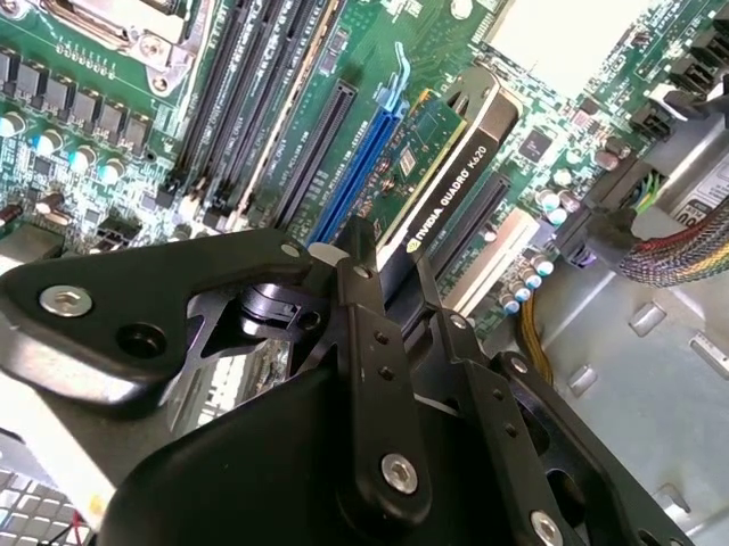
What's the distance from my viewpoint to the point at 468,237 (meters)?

0.215 meters

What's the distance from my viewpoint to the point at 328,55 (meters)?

0.180 meters

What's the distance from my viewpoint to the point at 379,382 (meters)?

0.079 meters

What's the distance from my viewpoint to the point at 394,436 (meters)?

0.069 meters

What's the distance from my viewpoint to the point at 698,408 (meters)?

0.152 meters

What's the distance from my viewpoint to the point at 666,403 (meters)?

0.162 meters

